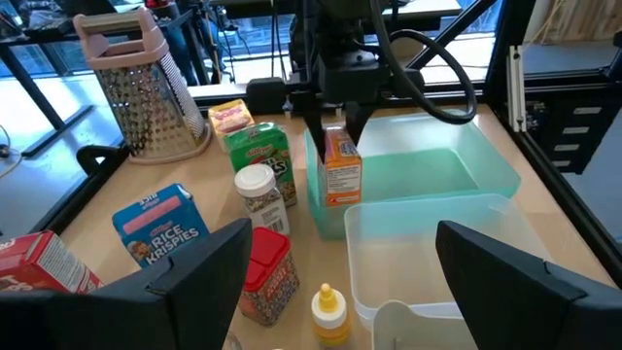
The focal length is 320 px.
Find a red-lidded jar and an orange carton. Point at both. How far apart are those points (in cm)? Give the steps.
Red-lidded jar: pixel (273, 282), depth ≈ 31.1 cm
Orange carton: pixel (340, 169), depth ≈ 34.2 cm
Offset across the image ≈ 13.2 cm
Depth offset = 34.2 − 31.1 = 3.1 cm
Distance = √(offset across the image² + depth offset²) = √(13.2² + 3.1²) = 13.6 cm
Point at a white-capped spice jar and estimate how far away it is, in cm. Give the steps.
Location: (256, 179)
Opposite edges: (244, 208), (281, 195)
Size in pixels = √((281 − 244)² + (208 − 195)²) = 39 px
Real size ≈ 4.6 cm
Depth = focal length × real size / size in pixels = 320 × 4.6 / 39 = 37.7 cm
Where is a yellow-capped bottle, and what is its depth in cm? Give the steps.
Location: (331, 319)
Opposite edges: (314, 317), (347, 314)
Size in pixels = √((347 − 314)² + (317 − 314)²) = 33 px
Real size ≈ 2.6 cm
Depth = focal length × real size / size in pixels = 320 × 2.6 / 33 = 25.2 cm
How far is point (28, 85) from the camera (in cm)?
238.1
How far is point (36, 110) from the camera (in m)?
2.934
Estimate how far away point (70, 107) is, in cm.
295.5
